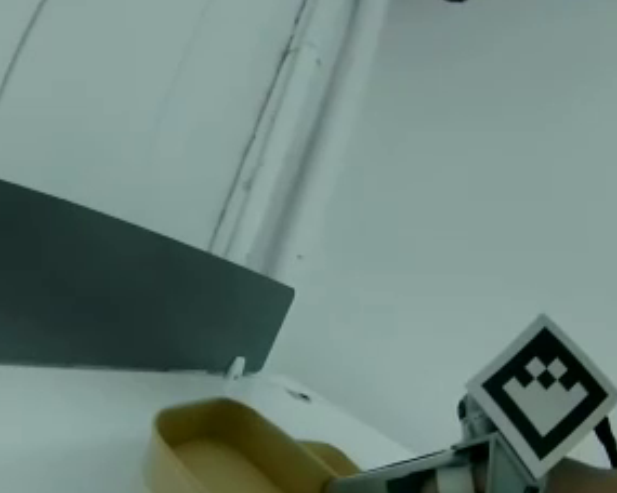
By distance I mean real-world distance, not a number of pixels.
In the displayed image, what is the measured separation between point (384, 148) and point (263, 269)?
0.536 meters

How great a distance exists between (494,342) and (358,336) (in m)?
0.353

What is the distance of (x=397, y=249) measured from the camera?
0.965 m

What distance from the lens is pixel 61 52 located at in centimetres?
40.3

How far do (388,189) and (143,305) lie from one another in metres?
0.788

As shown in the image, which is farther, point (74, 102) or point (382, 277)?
point (382, 277)

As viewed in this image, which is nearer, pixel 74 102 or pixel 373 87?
pixel 74 102

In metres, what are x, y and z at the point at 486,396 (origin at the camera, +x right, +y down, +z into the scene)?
(0.103, 0.075, 0.171)

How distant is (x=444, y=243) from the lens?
36.23 inches

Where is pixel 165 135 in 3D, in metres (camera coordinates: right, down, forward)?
(-0.257, -0.226, 0.596)

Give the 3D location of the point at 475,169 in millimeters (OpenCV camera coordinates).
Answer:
(457, -219, 943)

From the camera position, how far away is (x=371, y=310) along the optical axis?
942 millimetres

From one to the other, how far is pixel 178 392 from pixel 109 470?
0.269 meters

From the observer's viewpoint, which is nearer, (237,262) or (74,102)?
(74,102)

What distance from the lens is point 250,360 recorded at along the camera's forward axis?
756mm

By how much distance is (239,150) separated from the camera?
0.771 m

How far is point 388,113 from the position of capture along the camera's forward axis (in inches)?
43.46

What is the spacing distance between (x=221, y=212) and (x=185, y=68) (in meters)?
0.319

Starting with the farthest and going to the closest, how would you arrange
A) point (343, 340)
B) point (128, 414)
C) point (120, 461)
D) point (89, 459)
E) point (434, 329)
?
1. point (343, 340)
2. point (434, 329)
3. point (128, 414)
4. point (120, 461)
5. point (89, 459)

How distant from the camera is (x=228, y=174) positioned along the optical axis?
756 millimetres

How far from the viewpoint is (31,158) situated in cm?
38.9

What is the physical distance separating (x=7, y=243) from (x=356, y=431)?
813 mm

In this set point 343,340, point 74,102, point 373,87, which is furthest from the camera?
point 373,87
